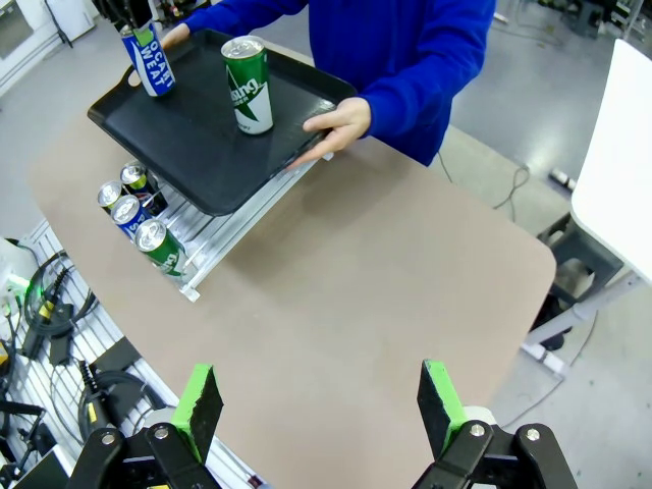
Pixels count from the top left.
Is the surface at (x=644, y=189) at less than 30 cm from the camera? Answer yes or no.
no
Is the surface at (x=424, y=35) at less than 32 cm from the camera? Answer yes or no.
no
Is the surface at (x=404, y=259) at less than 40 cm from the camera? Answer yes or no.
no
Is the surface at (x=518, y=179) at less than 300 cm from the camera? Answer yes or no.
yes
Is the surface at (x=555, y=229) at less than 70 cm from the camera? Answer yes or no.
no
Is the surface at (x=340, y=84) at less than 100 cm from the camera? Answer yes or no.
yes
